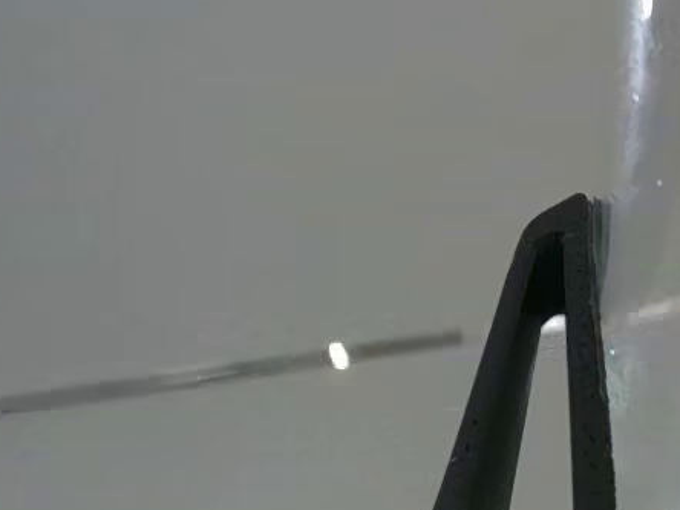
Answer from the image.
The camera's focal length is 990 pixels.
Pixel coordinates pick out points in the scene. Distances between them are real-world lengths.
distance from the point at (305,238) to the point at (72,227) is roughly 11.0 cm
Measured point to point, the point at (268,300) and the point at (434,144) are 10.2 cm apart.
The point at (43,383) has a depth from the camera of 49.7 cm.
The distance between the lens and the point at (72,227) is 48.8 cm.
